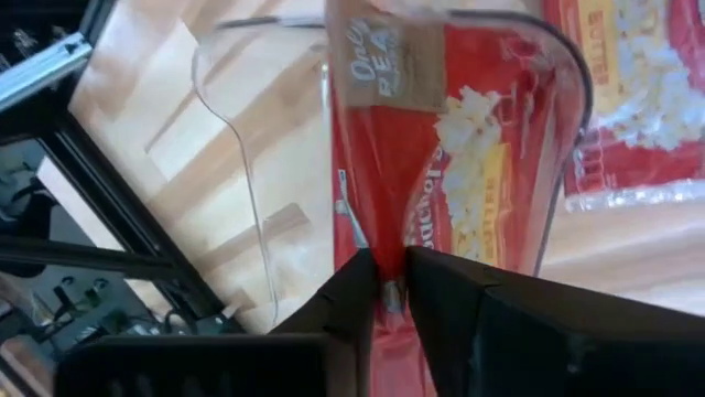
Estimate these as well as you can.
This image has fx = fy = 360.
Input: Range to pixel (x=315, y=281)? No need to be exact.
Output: 37 centimeters
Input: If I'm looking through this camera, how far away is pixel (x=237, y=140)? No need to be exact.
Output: 34 centimeters
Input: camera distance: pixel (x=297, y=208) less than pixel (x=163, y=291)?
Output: yes
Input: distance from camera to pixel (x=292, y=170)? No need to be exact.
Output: 32 centimeters
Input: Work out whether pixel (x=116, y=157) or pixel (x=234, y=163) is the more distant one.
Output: pixel (x=116, y=157)
